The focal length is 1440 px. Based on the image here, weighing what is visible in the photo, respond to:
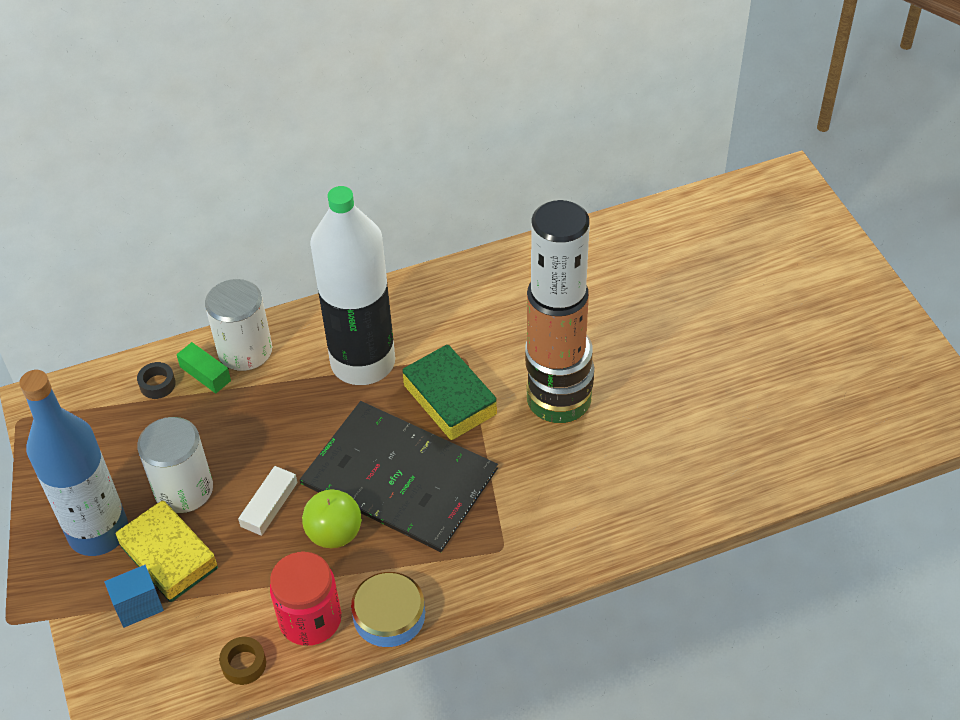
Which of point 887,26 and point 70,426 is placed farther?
point 887,26

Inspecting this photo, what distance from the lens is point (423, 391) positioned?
1867 mm

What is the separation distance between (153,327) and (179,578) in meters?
0.666

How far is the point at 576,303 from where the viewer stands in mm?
1717

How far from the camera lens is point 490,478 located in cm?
182.1

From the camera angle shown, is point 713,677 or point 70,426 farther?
point 713,677

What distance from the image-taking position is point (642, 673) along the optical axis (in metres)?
2.522

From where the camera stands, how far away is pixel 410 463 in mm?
1828

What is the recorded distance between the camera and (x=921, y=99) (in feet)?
11.258

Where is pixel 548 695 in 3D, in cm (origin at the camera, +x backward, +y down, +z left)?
(-250.0, 58.1, -11.9)

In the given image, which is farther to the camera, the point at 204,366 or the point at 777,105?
the point at 777,105

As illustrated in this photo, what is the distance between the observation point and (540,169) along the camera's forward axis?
232.9 centimetres

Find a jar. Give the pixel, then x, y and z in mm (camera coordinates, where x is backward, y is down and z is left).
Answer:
(305,598), at (-1609, 266, 194)

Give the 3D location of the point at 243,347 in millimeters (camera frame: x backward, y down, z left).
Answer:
(-1897, -16, 311)

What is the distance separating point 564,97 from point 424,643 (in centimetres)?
93.7

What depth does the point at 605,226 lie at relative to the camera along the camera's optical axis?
2092 millimetres

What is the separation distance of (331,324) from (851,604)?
1243mm

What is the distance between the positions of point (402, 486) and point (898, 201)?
5.989 ft
